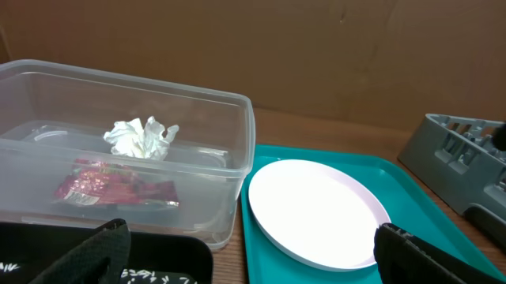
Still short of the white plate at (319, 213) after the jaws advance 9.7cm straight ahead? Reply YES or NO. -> YES
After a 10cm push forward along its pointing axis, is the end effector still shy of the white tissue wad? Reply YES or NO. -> YES
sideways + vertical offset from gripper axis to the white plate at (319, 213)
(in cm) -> In the gripper frame, pointing the fingers straight at the white plate at (319, 213) calls for a shift of 8.6cm right and 16.0cm down.
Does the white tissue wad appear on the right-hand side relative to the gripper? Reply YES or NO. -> NO
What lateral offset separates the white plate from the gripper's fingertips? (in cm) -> Measured sideways from the fingers, the position of the white plate is 8.6cm right.
